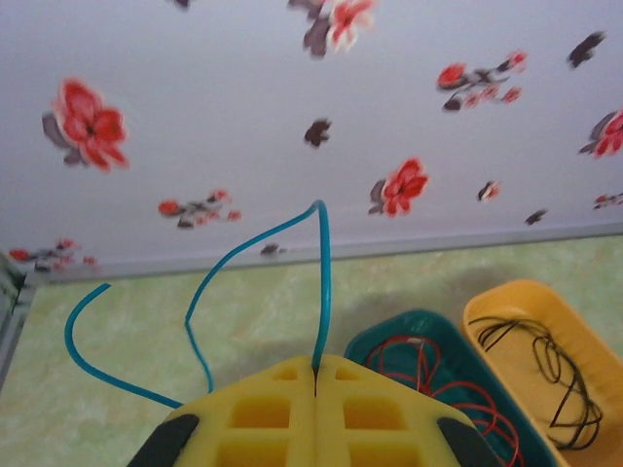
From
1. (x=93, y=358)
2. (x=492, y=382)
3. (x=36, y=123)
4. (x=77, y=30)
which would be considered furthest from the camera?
(x=93, y=358)

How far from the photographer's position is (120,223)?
0.55 m

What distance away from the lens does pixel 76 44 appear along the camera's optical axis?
0.36 m

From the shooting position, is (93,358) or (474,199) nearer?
(93,358)

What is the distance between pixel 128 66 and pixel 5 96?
0.429 feet

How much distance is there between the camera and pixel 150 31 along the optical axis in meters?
0.36

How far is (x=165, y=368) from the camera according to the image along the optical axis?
0.50 meters

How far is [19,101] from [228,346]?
0.37m

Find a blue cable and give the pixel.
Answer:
(326, 274)

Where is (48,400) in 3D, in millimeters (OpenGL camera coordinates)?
(-323, -205, -464)

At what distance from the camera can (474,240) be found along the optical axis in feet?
2.27

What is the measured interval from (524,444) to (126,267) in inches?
23.38

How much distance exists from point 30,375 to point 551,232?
0.87 m

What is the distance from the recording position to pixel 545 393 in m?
0.51

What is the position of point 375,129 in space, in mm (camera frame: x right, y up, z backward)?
(82, 133, -494)

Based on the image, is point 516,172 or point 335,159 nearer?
point 335,159

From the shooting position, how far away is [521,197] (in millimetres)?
648

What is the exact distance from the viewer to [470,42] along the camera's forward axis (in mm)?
423
